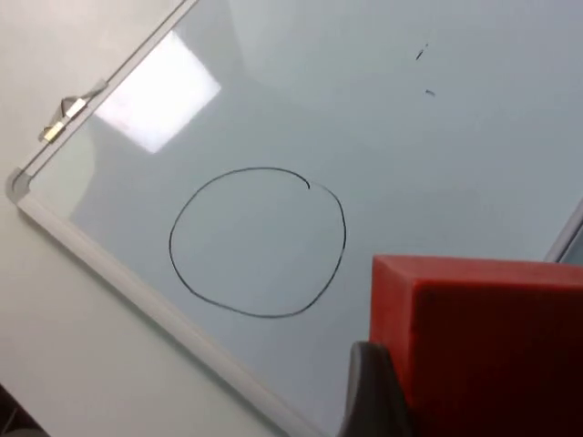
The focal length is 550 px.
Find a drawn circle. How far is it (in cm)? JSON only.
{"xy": [261, 228], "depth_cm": 42.3}
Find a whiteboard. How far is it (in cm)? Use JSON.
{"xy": [280, 143], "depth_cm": 44.7}
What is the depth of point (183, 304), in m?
0.411
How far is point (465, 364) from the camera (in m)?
0.098
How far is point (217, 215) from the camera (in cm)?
43.3
